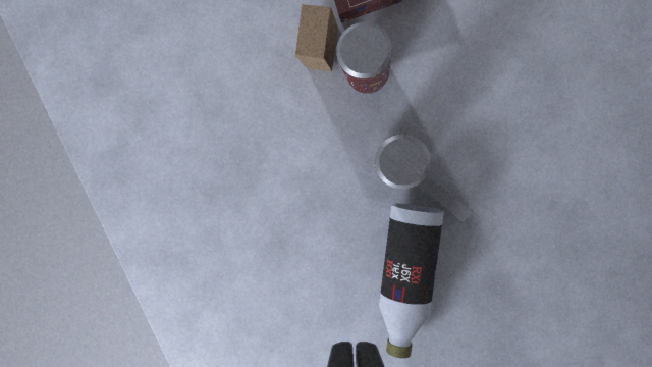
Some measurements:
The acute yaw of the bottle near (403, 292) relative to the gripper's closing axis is 84 degrees.
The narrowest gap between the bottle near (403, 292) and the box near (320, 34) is 7 inches.
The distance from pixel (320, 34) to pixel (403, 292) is 12 inches.
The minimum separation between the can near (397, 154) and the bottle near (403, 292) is 1 inch.
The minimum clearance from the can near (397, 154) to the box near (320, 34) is 4 inches.
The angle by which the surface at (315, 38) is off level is 0 degrees.
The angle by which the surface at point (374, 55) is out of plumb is 90 degrees.
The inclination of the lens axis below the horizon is 82 degrees.
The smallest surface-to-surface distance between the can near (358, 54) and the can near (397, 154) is 2 inches.
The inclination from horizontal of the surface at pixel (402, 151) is 0 degrees.
